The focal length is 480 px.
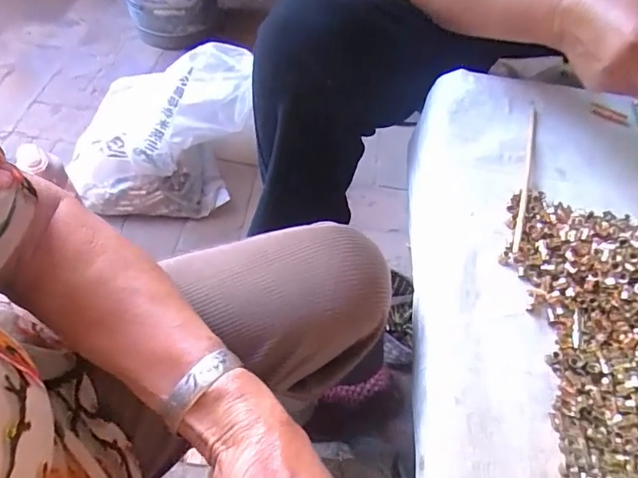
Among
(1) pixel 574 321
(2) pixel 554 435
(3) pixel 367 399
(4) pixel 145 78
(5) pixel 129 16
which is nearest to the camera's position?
(2) pixel 554 435

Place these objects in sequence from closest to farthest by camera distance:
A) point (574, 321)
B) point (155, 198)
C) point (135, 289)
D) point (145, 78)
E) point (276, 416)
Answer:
1. point (276, 416)
2. point (135, 289)
3. point (574, 321)
4. point (155, 198)
5. point (145, 78)

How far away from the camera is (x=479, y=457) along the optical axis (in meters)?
0.335

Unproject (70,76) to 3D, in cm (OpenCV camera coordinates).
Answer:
(-62.4, -40.7, 116.1)

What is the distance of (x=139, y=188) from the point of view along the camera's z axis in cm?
88.7

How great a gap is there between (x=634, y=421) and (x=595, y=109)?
0.374m

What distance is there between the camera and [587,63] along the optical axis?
0.449 m

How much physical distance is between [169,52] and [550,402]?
1.165 metres

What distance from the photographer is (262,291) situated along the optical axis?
1.264 feet

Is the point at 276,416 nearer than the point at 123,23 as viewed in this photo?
Yes

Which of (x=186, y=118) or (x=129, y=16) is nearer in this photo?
(x=186, y=118)

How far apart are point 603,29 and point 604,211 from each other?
6.46 inches

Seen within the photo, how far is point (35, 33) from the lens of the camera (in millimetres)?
1211

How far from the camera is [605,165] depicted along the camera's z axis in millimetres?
508

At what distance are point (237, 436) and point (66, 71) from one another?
3.986ft

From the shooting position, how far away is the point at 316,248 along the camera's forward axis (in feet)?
1.243

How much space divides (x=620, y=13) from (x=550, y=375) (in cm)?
31.5

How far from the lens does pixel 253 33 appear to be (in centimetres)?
117.2

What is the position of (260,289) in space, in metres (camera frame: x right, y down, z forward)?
(-0.048, 0.041, 0.385)

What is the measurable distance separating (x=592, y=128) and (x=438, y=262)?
0.272 metres

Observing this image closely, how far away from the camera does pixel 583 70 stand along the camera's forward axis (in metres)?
0.456

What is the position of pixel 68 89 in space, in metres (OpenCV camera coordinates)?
(-0.614, -0.367, 1.132)

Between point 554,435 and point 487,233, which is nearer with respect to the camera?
point 554,435
